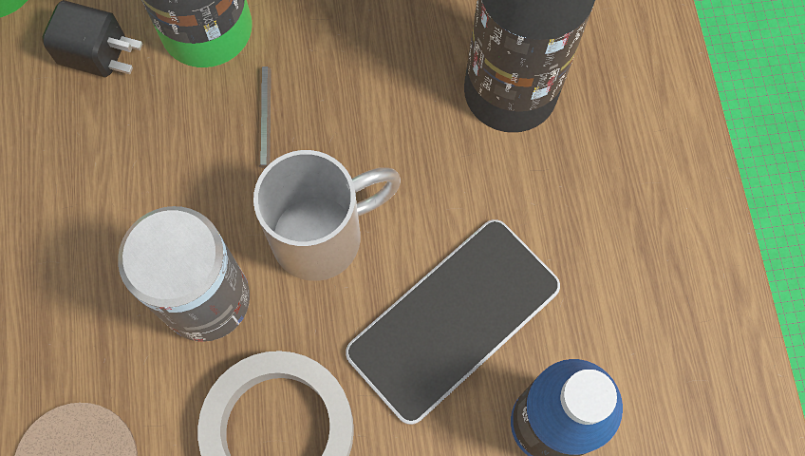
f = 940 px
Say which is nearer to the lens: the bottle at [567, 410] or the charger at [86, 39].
The bottle is closer.
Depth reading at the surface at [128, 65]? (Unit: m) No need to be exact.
0.75 meters from the camera.
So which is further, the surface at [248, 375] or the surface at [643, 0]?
The more distant is the surface at [643, 0].
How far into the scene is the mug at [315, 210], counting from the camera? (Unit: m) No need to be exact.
About 0.72 meters from the camera.
